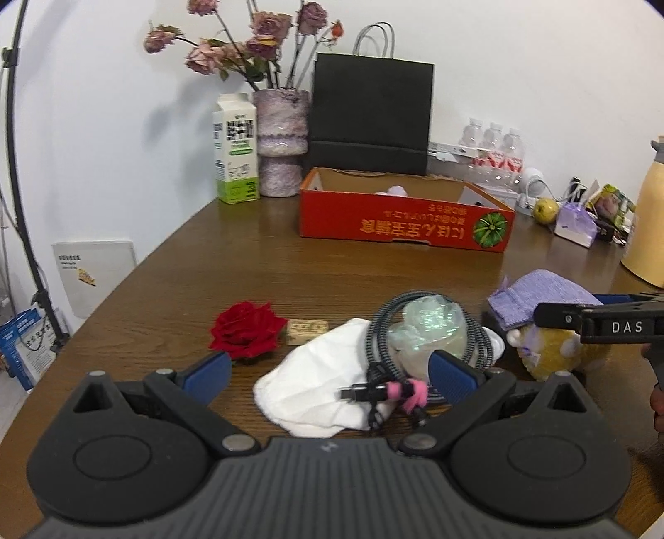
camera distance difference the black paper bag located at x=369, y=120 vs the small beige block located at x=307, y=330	346 mm
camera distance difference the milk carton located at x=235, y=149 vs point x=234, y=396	373 mm
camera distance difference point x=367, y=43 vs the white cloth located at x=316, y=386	405 mm
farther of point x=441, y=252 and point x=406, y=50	point x=406, y=50
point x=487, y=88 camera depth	630 mm
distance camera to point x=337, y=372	201 mm
